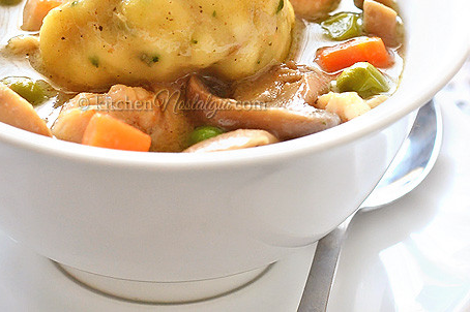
Q: How long would a straight line from the chicken fricassee at x=162, y=32 to the mushroom slice at x=255, y=114 be? Measure in inches.
A: Around 1.1 in.
Q: Next: overall length of the carrot slice at x=354, y=54. Measure in inches.
A: My estimate is 0.7 in.
